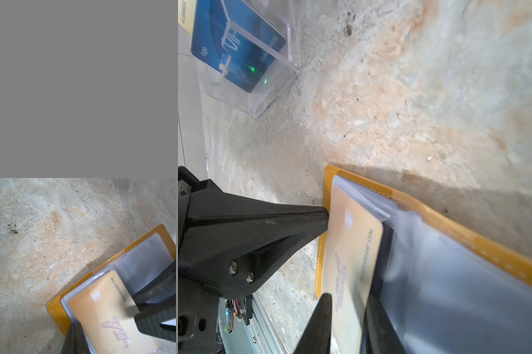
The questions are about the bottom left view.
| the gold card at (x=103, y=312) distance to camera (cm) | 9.4 |
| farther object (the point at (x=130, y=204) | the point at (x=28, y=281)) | point at (x=130, y=204) |
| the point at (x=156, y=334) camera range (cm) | 8.0 |
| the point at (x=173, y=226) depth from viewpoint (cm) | 20.7 |
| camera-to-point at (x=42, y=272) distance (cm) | 9.3 |
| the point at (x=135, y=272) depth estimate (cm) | 11.3 |
